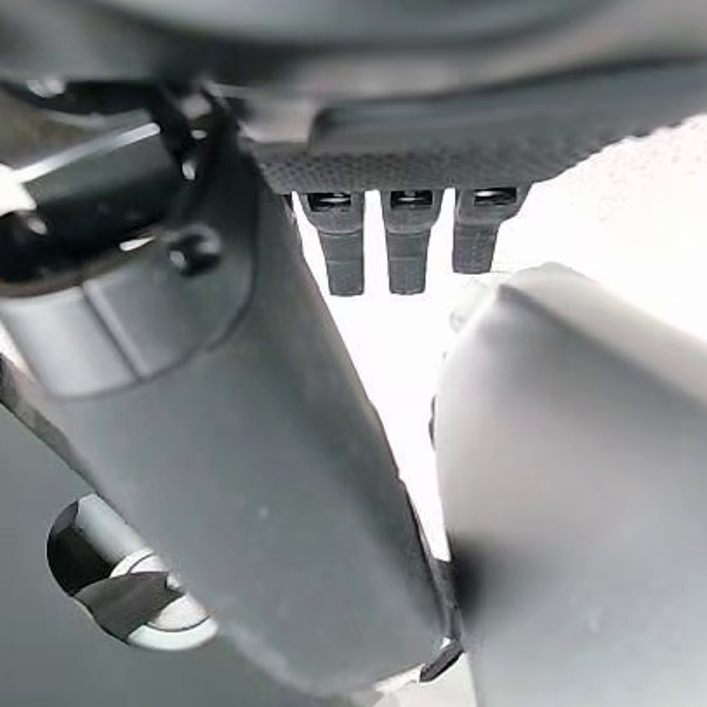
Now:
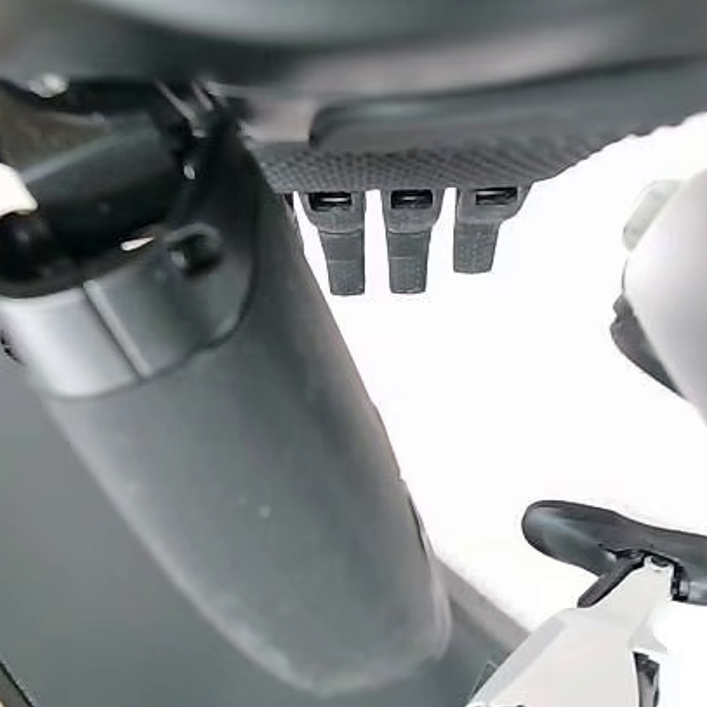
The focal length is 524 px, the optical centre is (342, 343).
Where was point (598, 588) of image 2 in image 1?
[449, 655]
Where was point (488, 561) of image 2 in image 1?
hidden
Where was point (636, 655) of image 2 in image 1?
out of view
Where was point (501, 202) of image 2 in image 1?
on the gripper
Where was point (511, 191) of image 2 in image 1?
on the gripper
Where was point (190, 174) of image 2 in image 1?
on the gripper
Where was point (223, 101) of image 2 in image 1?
on the gripper
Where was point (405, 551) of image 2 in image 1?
on the gripper
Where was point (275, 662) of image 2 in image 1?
on the gripper
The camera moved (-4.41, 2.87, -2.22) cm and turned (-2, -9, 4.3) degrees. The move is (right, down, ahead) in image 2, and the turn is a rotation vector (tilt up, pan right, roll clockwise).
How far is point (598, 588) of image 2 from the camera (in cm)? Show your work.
Match in image 1: (449, 655)
Lens distortion: small
Corrected for the turn = (449, 655) rotated by (2, 9, -4.3) degrees = (559, 633)
Parallax in y = 633 - 588 = 45 px
Pixels from centre = 633 - 343 = 290 px
Depth = (focal length * move down - pixels from centre * move ahead) / parallax = (524 * 2.87 - 290 * (-2.22)) / 45 = (1503.88 - (-643.8)) / 45 = 2147.68 / 45 = 47.7 cm
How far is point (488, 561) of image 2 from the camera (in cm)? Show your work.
Match in image 1: hidden, so can't triangulate
Estimated depth ~ 58.9 cm
